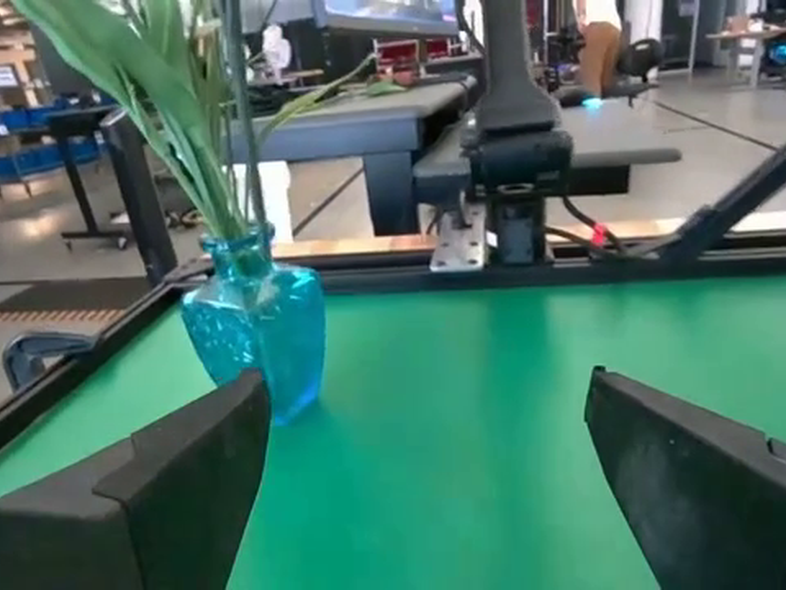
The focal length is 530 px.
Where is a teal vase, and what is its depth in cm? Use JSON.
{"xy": [254, 312], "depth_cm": 30.3}
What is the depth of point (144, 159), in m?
2.173
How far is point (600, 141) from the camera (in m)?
0.759
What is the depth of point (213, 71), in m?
0.285
